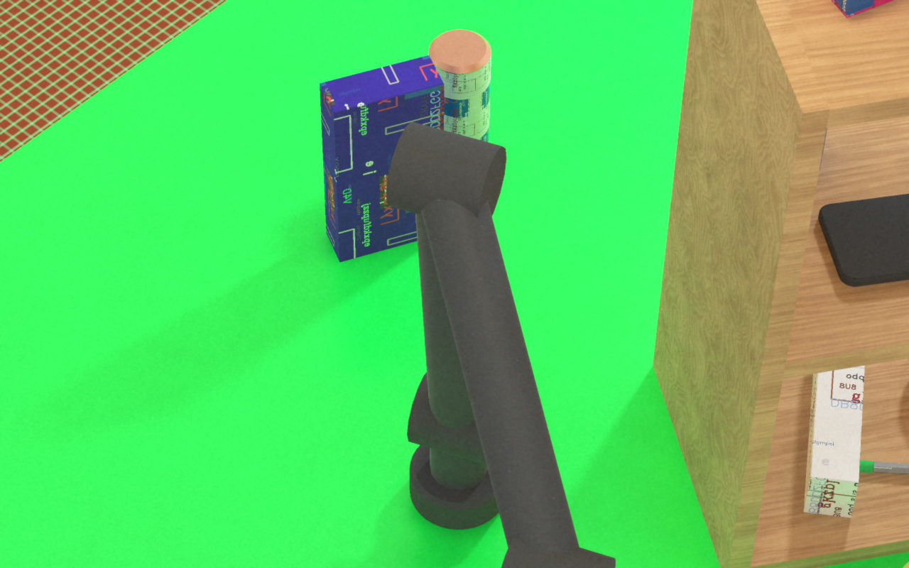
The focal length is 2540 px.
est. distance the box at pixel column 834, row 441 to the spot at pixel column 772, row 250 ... 34 cm
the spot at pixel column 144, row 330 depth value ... 212 cm
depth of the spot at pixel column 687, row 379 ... 199 cm
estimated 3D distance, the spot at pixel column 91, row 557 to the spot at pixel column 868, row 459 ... 62 cm
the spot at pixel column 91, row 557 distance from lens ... 197 cm
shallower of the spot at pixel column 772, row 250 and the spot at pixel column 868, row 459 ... the spot at pixel column 772, row 250
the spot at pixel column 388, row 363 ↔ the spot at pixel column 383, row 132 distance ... 19 cm
